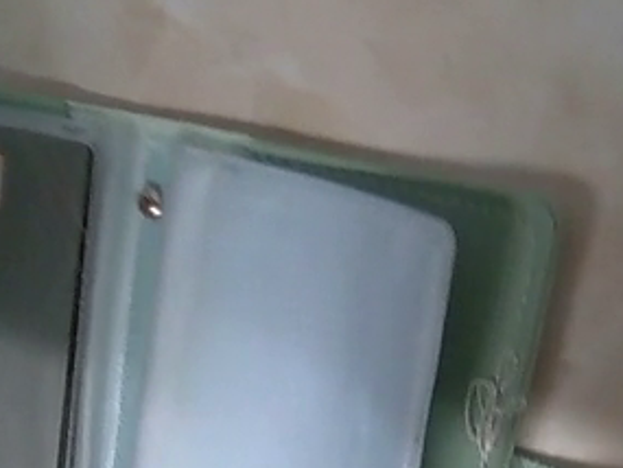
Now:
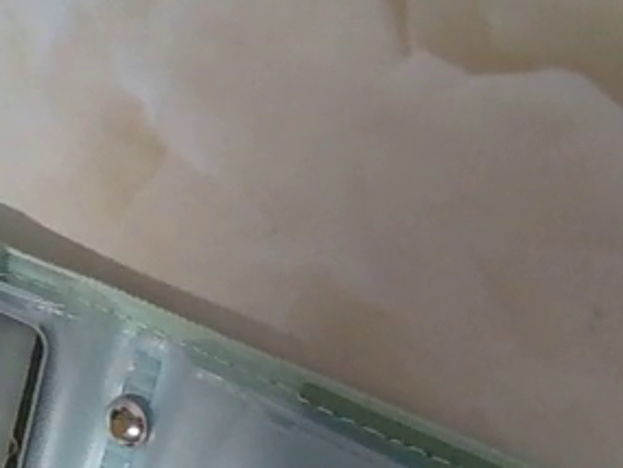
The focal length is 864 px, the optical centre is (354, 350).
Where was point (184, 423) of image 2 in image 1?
[186, 196]
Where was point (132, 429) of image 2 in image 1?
[153, 209]
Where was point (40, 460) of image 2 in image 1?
[100, 243]
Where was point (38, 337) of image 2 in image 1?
[90, 151]
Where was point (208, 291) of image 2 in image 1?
[199, 108]
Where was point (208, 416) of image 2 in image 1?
[201, 188]
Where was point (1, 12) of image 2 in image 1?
out of view
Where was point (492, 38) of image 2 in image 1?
out of view
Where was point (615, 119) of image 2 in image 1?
out of view
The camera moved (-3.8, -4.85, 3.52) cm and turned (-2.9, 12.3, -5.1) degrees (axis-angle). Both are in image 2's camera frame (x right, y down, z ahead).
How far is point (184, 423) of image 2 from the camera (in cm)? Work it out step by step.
Match in image 1: (186, 196)
Lens distortion: small
Corrected for the turn = (186, 196) rotated by (2.9, -12.3, 5.1) degrees = (-3, 114)
Parallax in y = 114 - 423 = -309 px
Pixels from centre = 114 - 350 = -236 px
Depth = (focal length * move down - pixels from centre * move ahead) / parallax = (864 * (-4.85) - (-236) * 3.52) / (-309) = (-4190.4 - (-830.72)) / (-309) = -3359.68 / (-309) = 10.9 cm
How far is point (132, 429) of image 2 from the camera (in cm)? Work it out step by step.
Match in image 1: (153, 209)
Lens distortion: small
Corrected for the turn = (153, 209) rotated by (2.9, -12.3, 5.1) degrees = (-42, 123)
Parallax in y = 123 - 429 = -306 px
Pixels from centre = 123 - 350 = -227 px
Depth = (focal length * move down - pixels from centre * move ahead) / parallax = (864 * (-4.85) - (-227) * 3.52) / (-306) = (-4190.4 - (-799.04)) / (-306) = -3391.36 / (-306) = 11.1 cm
